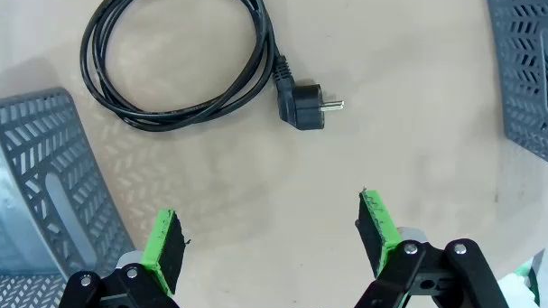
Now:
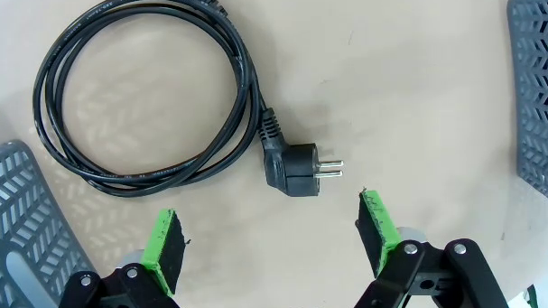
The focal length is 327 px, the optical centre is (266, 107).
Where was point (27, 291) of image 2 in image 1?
[60, 210]
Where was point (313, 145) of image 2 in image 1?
[318, 86]
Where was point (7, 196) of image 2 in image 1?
[51, 126]
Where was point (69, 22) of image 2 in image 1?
out of view
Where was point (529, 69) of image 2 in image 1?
[507, 34]
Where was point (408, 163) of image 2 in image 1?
[401, 113]
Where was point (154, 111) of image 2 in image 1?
[186, 58]
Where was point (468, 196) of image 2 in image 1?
[458, 151]
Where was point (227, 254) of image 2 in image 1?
[242, 192]
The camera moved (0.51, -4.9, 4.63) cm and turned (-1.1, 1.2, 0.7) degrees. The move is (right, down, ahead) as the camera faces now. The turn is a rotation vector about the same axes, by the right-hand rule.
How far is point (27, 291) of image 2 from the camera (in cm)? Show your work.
Match in image 1: (60, 210)
Lens distortion: too large to triangulate
Depth ≈ 14.9 cm
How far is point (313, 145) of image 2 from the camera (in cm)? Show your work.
Match in image 1: (318, 86)
Lens distortion: small
Corrected for the turn = (318, 86) rotated by (1.1, -1.2, -0.7) degrees = (311, 79)
Shift in y = 79 - 145 = -66 px
Pixels from centre = 79 - 107 = -28 px
Depth = (focal length * move down - pixels from centre * move ahead) / shift = (327 * (-4.9) - (-28) * 4.63) / (-66) = (-1602.3 - (-129.64)) / (-66) = -1472.66 / (-66) = 22.3 cm
